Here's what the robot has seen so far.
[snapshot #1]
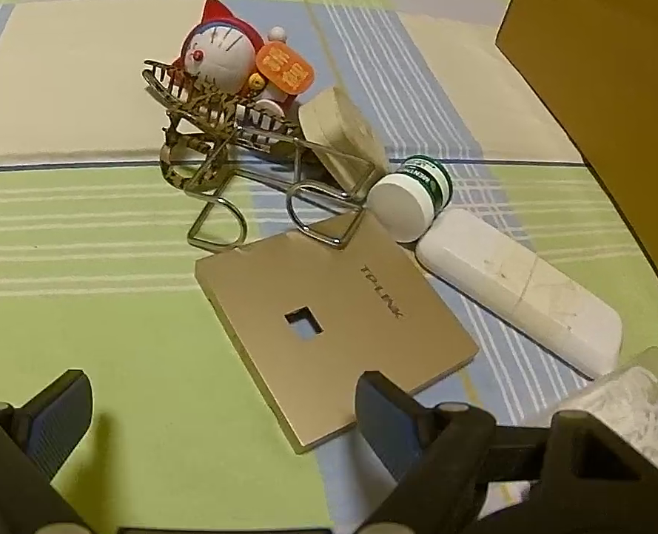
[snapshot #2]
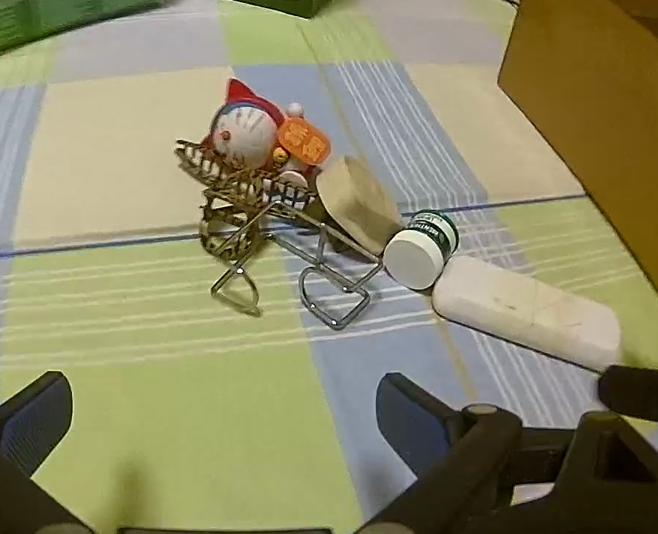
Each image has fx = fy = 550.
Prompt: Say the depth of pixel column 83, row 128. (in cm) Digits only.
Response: 33.5

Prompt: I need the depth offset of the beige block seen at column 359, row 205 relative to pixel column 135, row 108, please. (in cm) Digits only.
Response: -8.1

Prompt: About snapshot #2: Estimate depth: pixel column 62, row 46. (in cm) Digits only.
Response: 39.8

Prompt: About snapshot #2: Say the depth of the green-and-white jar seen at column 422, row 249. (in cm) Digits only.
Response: 27.3

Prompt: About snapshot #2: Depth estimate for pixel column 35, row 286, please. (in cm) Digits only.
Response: 25.2

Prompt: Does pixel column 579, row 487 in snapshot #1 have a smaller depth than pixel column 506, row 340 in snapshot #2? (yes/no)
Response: Yes.

